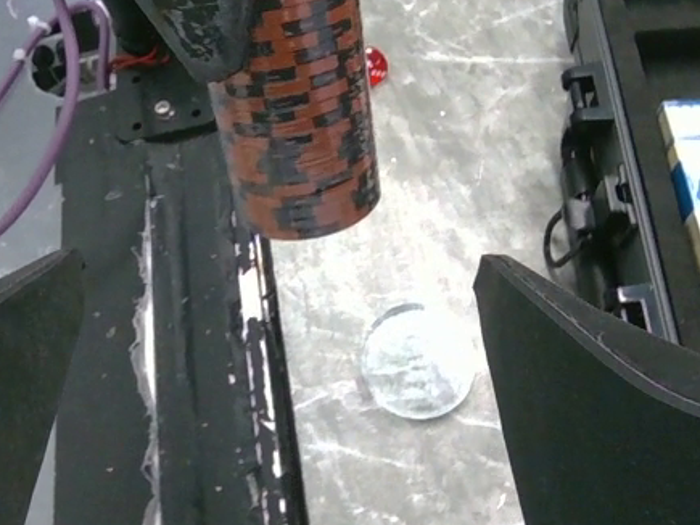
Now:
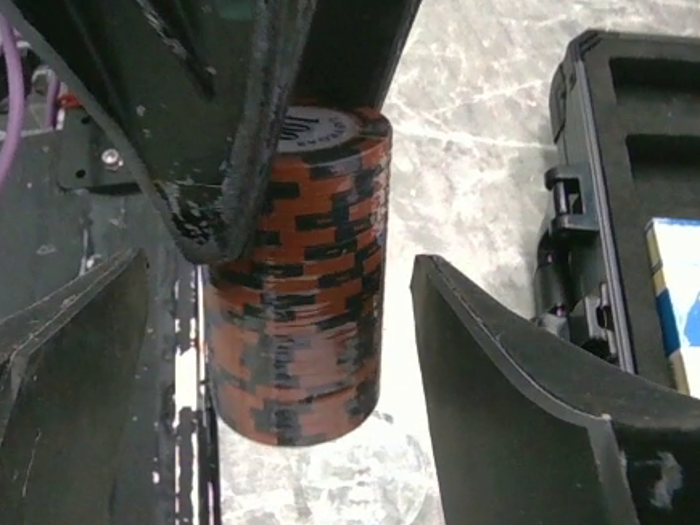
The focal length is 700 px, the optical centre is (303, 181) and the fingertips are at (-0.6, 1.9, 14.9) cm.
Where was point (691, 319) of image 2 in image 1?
out of view
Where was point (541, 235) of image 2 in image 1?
[563, 135]
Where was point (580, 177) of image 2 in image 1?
[593, 75]
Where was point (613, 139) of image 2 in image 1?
[623, 37]
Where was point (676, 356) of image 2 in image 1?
[691, 219]
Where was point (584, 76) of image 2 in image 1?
out of view
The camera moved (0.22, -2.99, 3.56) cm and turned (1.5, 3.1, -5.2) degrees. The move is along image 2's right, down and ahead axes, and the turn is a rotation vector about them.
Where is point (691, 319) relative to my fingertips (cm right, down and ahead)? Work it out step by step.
Match in image 1: out of view, so can't triangulate
Depth by eye: about 27.4 cm
Right of the camera = (x - centre x) * depth / focal length = (691 - 303) * 27.4 / 700 = 15.2 cm
Down from the camera = (y - centre y) * depth / focal length = (319 - 181) * 27.4 / 700 = 5.4 cm
From the fingertips = (right, down, depth) - fingertips = (15.2, 5.4, 27.4) - (-0.6, 1.9, 14.9) = (15.8, 3.5, 12.5) cm
Between the fingers? no
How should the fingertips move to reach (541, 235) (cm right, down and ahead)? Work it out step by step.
Match in image 1: (563, 135)
Lens distortion: small
Corrected for the turn = (563, 135) rotated by (-1.5, -3.1, 5.2) degrees = (523, 176)
Parallax in y = 176 - 235 = -59 px
Pixels from centre = 176 - 181 = -5 px
Depth = (focal length * move down - pixels from centre * move ahead) / parallax = (700 * (-2.99) - (-5) * 3.56) / (-59) = (-2093 - (-17.8)) / (-59) = -2075.2 / (-59) = 35.2 cm
Right of the camera = (x - centre x) * depth / focal length = (541 - 303) * 35.2 / 700 = 12.0 cm
Down from the camera = (y - centre y) * depth / focal length = (235 - 181) * 35.2 / 700 = 2.7 cm
From the fingertips = (right, down, depth) - fingertips = (12.0, 2.7, 35.2) - (-0.6, 1.9, 14.9) = (12.6, 0.8, 20.3) cm
Between the fingers? no
